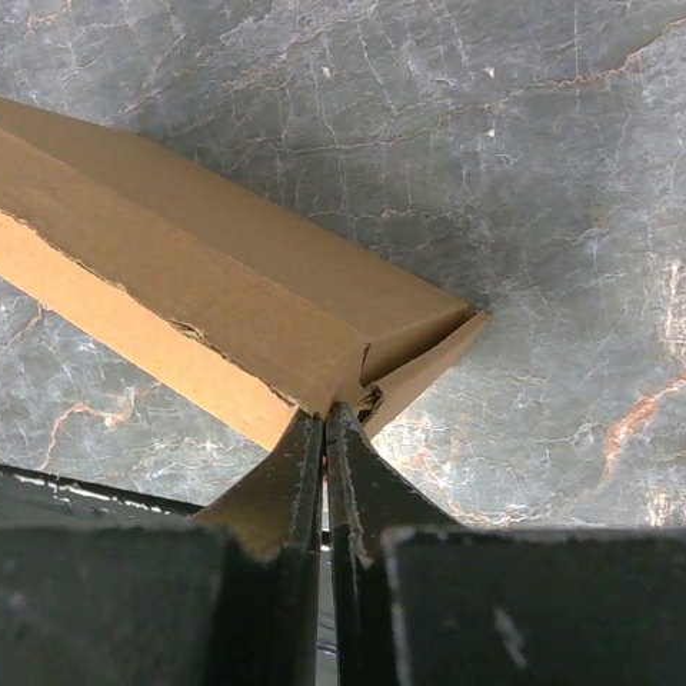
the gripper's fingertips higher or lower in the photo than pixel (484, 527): Higher.
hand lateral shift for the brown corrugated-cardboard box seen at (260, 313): Left 1.6 cm.
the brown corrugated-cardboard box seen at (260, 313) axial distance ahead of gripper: 2.0 cm.
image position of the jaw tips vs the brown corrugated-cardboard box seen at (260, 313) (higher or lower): Lower.
